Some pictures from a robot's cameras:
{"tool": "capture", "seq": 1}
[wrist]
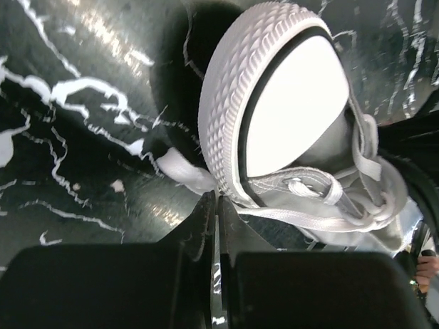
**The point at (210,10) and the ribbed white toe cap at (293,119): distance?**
60 millimetres

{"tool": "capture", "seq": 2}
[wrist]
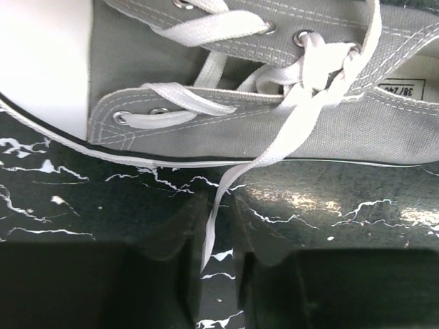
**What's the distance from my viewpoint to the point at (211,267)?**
87 millimetres

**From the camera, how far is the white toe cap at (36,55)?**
114 millimetres

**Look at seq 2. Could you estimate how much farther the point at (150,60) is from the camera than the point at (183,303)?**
68 millimetres

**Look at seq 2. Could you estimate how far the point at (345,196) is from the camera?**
178 millimetres

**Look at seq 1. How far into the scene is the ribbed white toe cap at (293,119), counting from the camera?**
114 millimetres

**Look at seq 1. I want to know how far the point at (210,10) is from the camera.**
121 millimetres

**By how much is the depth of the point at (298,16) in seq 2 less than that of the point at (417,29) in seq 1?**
142 millimetres

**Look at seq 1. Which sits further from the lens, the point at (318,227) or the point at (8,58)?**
the point at (318,227)

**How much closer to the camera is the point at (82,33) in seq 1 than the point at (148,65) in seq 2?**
21 millimetres

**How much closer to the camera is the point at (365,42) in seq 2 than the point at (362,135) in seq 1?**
64 millimetres

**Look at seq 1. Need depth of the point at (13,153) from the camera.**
100 millimetres

